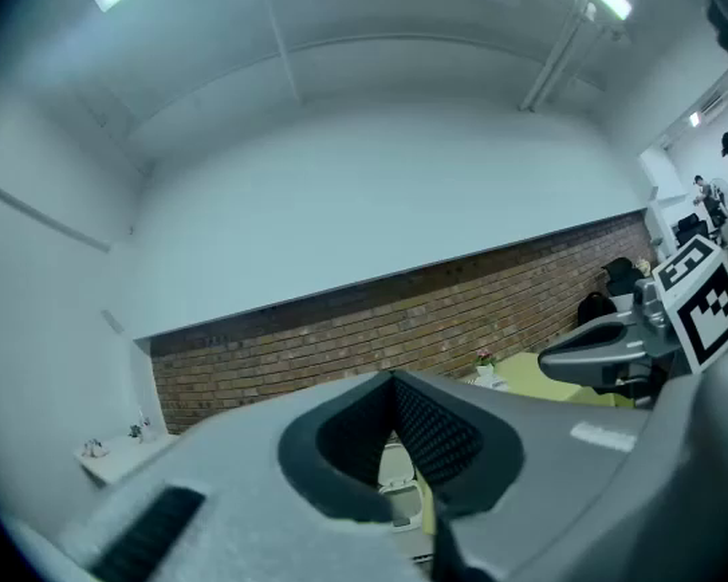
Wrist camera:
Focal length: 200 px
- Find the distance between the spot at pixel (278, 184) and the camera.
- I'd say 115.5 cm.
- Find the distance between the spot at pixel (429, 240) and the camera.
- I'd say 104.7 cm.
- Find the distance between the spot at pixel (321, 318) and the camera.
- I'd say 115.4 cm.
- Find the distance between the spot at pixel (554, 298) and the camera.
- I'd say 107.0 cm.
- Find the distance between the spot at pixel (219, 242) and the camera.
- I'd say 111.4 cm.
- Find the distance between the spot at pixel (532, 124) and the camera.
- I'd say 118.3 cm.
